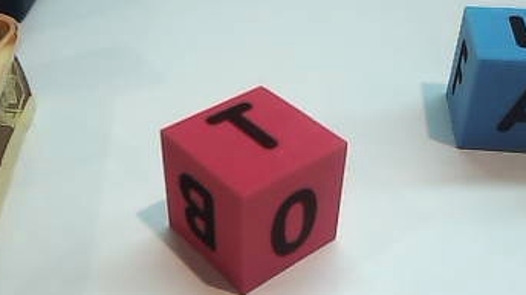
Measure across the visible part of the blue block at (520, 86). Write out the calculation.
Actual span: about 6.6 cm
Endpoints: (517, 149), (525, 9)
Span in the image = sqrt((525 - 517)^2 + (149 - 9)^2) = 140 px
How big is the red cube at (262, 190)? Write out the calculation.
Actual span: about 6.9 cm
Endpoints: (211, 108), (303, 256)
Span in the image = sqrt((303 - 211)^2 + (256 - 108)^2) = 174 px
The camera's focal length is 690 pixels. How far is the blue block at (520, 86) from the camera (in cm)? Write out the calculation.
Depth = focal length * actual span / span in the image = 690 * 6.6 / 140 = 32.5 cm
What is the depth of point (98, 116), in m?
0.360
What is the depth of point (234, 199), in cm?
23.9
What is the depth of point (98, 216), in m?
0.301
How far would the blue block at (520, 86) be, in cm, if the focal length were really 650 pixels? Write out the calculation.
Depth = focal length * actual span / span in the image = 650 * 6.6 / 140 = 30.6 cm
